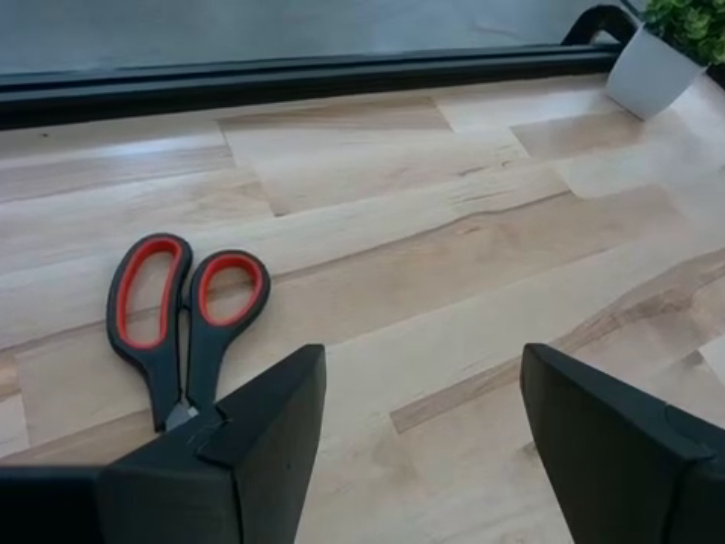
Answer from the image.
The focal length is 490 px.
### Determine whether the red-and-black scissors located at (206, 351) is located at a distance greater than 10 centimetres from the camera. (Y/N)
Y

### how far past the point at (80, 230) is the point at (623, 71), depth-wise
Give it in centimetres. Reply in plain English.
The range offset of the point at (623, 71) beyond the point at (80, 230) is 19.6 centimetres.

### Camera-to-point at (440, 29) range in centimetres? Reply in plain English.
Seen from the camera, the point at (440, 29) lies at a depth of 50.8 centimetres.

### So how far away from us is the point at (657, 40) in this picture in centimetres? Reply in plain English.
In camera coordinates, the point at (657, 40) has a depth of 41.7 centimetres.

